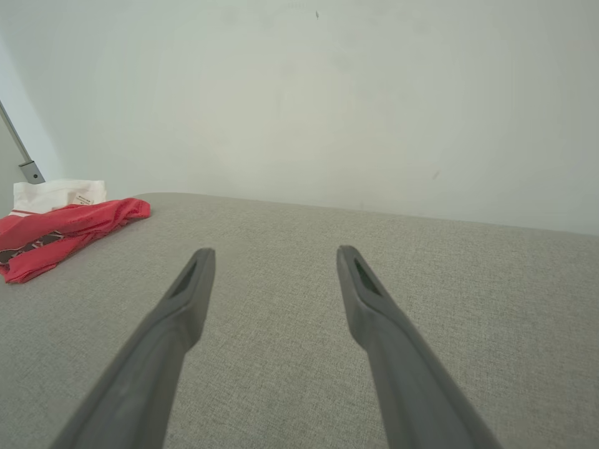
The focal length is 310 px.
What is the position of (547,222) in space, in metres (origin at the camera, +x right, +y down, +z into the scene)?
(0.372, -0.002, 0.463)

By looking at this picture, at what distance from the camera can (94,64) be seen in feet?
2.384

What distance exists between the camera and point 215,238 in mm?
372

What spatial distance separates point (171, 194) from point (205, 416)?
0.498 meters

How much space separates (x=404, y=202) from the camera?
54.7cm

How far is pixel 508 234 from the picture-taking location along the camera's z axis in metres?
0.321

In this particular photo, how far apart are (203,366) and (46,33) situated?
990mm

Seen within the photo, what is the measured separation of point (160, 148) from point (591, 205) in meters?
0.837

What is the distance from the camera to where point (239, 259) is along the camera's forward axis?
32.3cm

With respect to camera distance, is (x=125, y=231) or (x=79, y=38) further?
(x=79, y=38)

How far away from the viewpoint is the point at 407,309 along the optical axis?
0.235m

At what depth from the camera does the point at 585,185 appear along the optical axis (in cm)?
42.2

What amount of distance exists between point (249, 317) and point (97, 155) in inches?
35.16

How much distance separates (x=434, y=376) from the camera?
0.204 feet

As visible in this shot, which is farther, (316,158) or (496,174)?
(316,158)

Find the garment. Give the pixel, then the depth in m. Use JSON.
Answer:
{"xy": [57, 233], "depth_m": 0.380}

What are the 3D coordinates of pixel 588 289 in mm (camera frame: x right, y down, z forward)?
(227, 50, 235)

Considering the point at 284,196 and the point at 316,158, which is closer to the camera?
the point at 316,158
